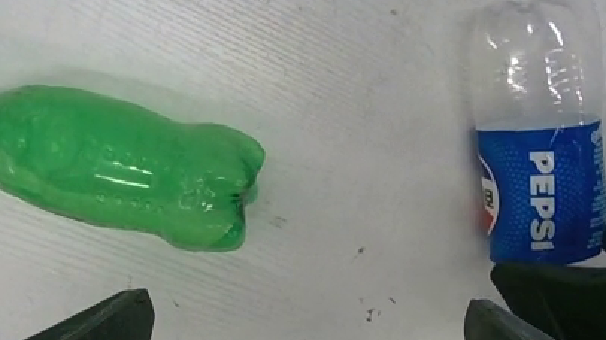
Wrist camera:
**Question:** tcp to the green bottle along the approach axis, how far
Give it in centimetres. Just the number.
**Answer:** 10

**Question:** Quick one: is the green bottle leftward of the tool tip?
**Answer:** yes

